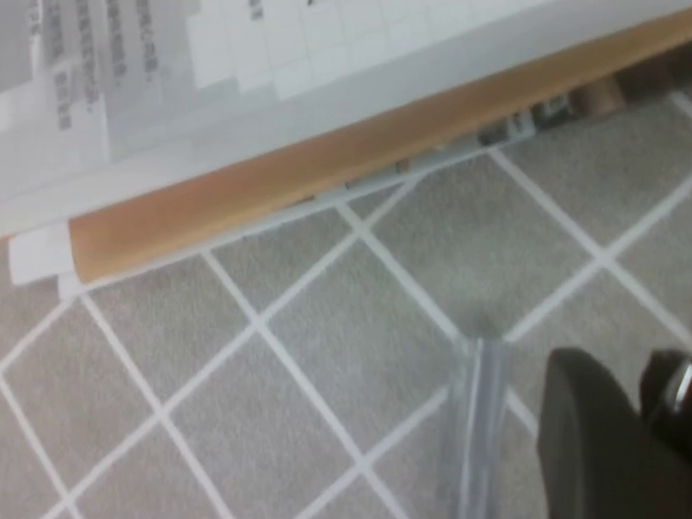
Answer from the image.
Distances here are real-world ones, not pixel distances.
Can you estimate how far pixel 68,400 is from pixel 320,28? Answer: 131 millimetres
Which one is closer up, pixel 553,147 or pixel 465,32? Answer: pixel 465,32
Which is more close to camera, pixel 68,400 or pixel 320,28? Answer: pixel 320,28
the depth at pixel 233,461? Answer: 190 millimetres
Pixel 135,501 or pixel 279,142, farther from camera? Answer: pixel 135,501
